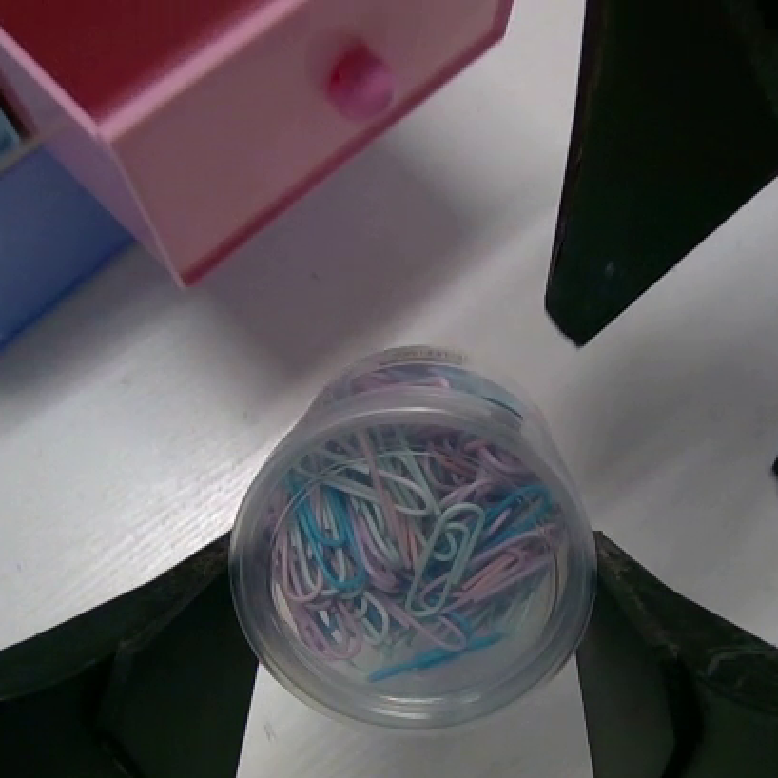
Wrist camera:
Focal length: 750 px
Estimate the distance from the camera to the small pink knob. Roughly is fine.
Around 0.21 m.
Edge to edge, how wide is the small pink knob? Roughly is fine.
I'd estimate 0.02 m.
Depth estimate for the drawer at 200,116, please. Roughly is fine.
Maybe 0.18 m.
